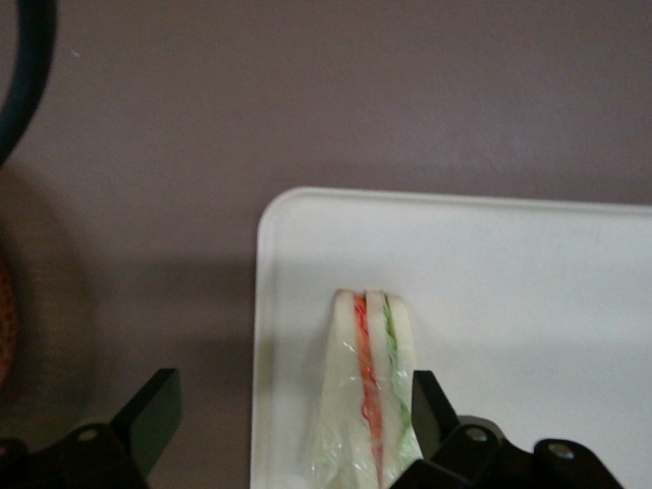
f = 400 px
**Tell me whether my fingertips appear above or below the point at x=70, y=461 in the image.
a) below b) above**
b

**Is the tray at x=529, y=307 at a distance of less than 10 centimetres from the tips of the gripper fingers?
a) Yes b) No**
b

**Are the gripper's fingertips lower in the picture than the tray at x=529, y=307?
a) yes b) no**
a

